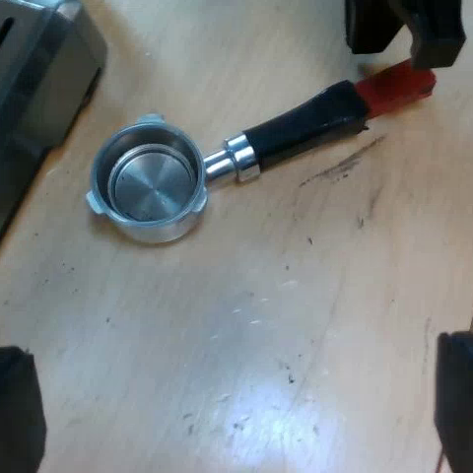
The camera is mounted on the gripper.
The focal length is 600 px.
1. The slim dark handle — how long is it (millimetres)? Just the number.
70
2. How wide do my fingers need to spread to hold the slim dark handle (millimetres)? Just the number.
25
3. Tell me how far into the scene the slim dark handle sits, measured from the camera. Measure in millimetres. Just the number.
337
